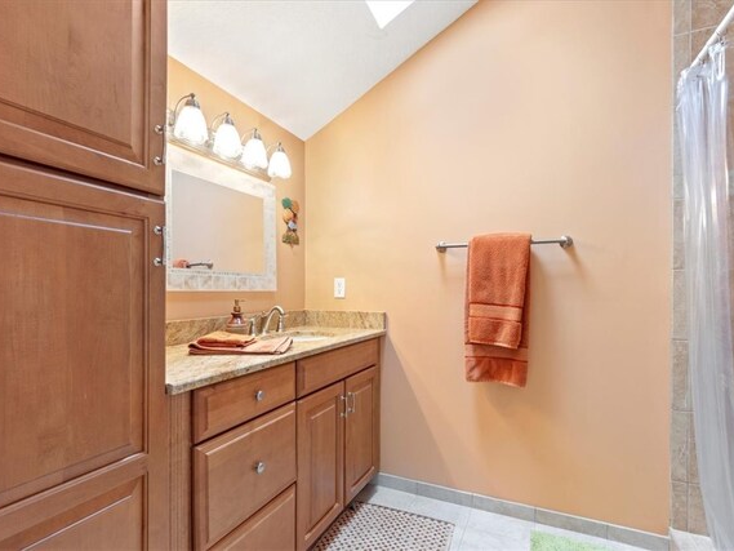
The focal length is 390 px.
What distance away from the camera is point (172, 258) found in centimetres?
164

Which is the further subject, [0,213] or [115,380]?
[115,380]

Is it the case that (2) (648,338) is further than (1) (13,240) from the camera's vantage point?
Yes

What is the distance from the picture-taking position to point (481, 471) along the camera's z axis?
198 cm

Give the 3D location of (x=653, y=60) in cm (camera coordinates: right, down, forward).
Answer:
(124, -93, 168)

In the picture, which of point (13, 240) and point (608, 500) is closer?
point (13, 240)

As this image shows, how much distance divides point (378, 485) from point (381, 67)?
2311 mm

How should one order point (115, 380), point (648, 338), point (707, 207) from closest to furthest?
point (115, 380) → point (707, 207) → point (648, 338)

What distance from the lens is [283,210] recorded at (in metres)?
2.23

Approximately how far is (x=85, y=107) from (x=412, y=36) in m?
1.71

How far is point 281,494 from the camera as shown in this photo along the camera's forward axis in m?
1.38

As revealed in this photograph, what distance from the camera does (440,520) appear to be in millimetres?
1875

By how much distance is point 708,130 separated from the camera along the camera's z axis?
142cm

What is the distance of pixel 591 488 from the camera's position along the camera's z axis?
1.77 m

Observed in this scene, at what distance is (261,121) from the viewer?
6.83ft

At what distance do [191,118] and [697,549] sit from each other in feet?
8.69

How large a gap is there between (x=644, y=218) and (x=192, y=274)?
1971mm

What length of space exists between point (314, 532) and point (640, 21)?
2.55 m

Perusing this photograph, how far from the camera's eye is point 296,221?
2.33 metres

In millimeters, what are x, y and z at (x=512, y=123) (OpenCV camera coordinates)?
(722, -752, 1928)

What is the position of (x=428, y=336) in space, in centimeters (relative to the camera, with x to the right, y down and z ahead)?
(33, 32, 210)

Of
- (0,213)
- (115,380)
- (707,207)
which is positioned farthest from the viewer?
(707,207)

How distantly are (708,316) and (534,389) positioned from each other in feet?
2.48
